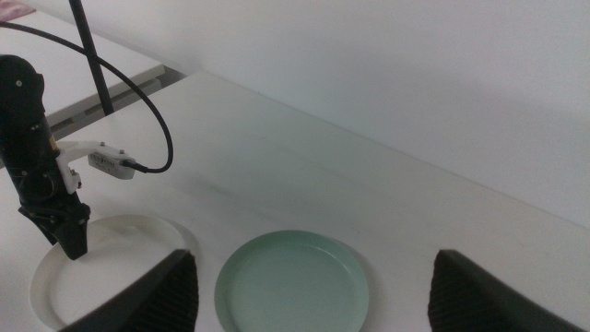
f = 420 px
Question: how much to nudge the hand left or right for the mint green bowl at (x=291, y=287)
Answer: left by 1.2 centimeters

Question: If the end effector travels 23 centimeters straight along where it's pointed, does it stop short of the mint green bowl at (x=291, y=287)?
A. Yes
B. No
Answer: A

